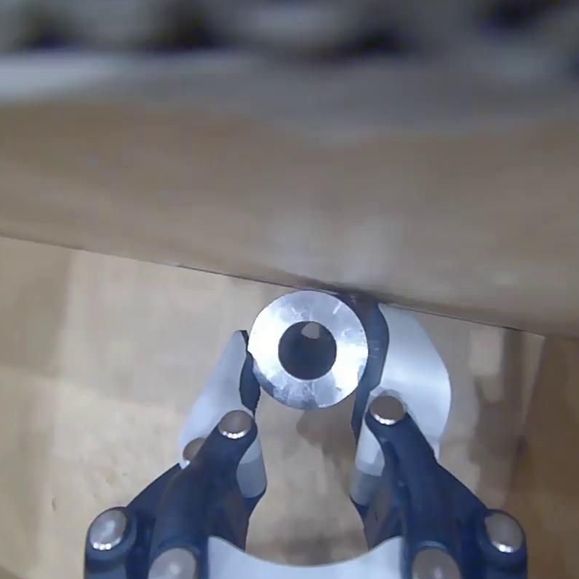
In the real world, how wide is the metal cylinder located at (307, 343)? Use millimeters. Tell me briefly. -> Approximately 35 mm.
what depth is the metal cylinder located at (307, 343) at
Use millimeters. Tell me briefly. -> About 117 mm.
